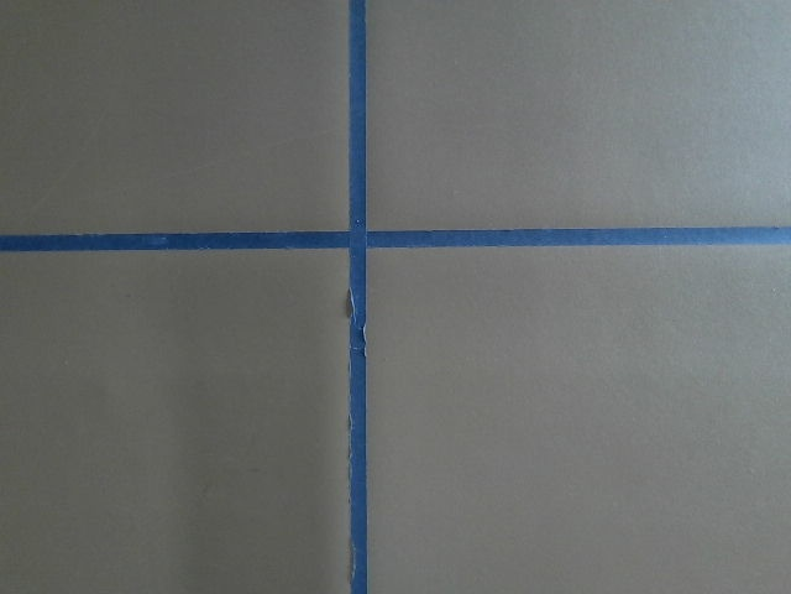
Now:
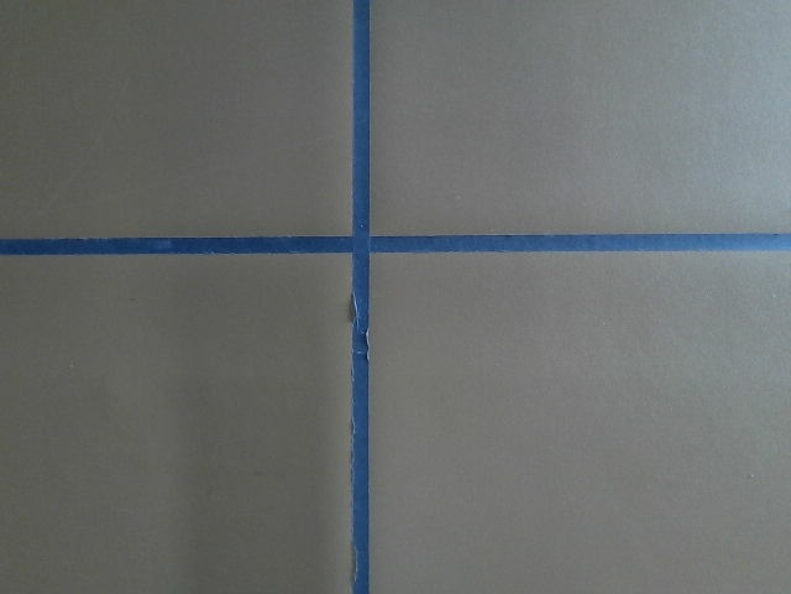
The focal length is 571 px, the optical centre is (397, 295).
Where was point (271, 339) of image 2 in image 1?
[267, 335]
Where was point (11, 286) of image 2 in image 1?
[6, 283]
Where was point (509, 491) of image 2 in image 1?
[508, 488]
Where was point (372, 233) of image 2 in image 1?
[369, 228]
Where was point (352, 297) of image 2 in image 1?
[349, 293]
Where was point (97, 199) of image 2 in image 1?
[91, 195]
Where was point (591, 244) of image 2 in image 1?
[590, 238]
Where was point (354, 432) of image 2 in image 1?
[351, 428]
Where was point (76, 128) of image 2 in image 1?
[70, 123]
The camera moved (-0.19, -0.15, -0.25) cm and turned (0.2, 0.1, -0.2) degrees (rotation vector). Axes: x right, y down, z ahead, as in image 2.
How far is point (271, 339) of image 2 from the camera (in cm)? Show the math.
In image 1: (267, 335)
Lens distortion: small
Corrected for the turn = (267, 335) rotated by (-0.2, -0.1, 0.2) degrees = (266, 337)
Parallax in x = 266 − 271 = -5 px, too small to triangulate
Estimated depth ≈ 34.7 cm
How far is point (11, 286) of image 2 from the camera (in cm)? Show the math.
In image 1: (6, 283)
Lens distortion: small
Corrected for the turn = (6, 283) rotated by (-0.2, -0.1, 0.2) degrees = (5, 284)
Parallax in x = 5 − 11 = -6 px, too small to triangulate
Estimated depth ≈ 35.0 cm
